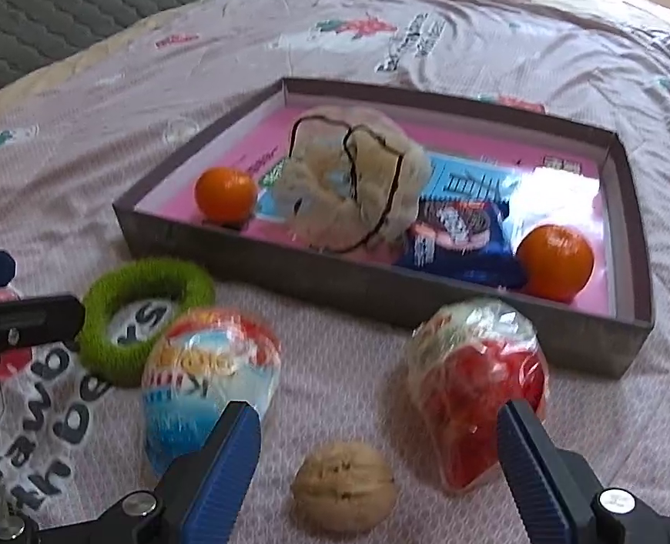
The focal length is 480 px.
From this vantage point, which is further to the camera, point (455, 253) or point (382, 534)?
point (455, 253)

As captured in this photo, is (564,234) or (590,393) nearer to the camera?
(590,393)

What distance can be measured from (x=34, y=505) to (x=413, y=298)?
0.195m

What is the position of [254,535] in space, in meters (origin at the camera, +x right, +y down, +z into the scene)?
(-0.031, 0.094, 0.150)

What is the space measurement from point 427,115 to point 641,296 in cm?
24.4

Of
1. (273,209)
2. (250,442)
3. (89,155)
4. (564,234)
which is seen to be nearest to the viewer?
(250,442)

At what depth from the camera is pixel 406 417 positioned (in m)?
0.184

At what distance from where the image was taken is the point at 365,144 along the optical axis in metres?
0.260

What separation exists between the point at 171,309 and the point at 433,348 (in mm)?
143

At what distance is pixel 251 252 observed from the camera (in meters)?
0.236

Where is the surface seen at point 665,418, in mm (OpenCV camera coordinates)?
(148, 66, 168)

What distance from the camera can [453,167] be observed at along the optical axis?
1.082 ft

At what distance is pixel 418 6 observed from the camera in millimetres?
689

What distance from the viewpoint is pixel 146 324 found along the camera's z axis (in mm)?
231

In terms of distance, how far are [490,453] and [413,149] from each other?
0.163 metres

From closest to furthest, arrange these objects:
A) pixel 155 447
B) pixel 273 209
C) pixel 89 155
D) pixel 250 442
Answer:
pixel 250 442 → pixel 155 447 → pixel 273 209 → pixel 89 155

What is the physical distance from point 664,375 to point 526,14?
73.2cm

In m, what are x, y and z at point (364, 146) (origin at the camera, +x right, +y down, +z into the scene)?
(0.016, -0.071, 0.260)

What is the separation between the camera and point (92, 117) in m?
0.445

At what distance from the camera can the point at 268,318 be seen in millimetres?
230

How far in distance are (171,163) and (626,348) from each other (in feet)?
0.977

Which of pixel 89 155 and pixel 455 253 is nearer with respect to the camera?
pixel 455 253

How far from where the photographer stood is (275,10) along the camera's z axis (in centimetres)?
70.6
